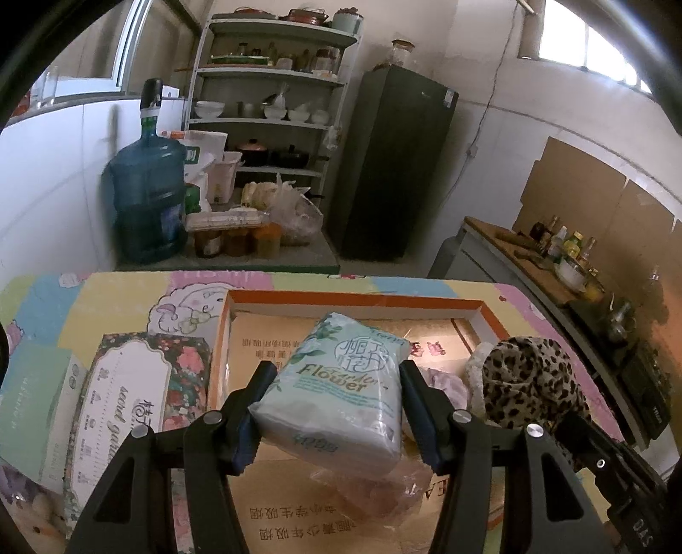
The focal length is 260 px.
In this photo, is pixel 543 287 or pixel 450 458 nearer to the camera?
pixel 450 458

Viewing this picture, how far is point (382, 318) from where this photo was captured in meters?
0.270

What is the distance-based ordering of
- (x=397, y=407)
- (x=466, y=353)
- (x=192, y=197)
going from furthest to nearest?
(x=192, y=197) → (x=466, y=353) → (x=397, y=407)

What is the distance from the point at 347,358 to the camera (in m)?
0.108

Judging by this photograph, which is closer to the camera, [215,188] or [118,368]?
[118,368]

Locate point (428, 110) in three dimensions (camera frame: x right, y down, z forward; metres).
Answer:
(0.588, -1.226, 1.323)

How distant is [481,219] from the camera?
1521mm

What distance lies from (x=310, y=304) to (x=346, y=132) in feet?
6.450

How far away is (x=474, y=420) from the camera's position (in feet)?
0.232

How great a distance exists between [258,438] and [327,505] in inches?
3.57

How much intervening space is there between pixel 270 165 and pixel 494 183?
1.511 metres

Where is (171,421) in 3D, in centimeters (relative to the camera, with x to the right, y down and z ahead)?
(-8.1, 6.1, 9.8)

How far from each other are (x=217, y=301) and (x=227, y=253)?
62.8 cm

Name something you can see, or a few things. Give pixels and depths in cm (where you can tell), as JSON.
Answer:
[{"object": "light green box", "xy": [34, 401]}, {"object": "blue water jug", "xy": [147, 192]}, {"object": "dark fridge", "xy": [397, 171], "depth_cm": 161.3}, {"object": "floral tissue box", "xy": [141, 392], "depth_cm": 10.0}, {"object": "table", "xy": [128, 294], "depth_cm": 21.8}, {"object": "metal shelf", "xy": [273, 122], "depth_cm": 134.7}]

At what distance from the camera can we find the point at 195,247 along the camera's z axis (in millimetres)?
763

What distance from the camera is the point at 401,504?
10.0cm

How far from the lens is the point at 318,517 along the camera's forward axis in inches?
4.60

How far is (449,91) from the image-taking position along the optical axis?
3.990 feet
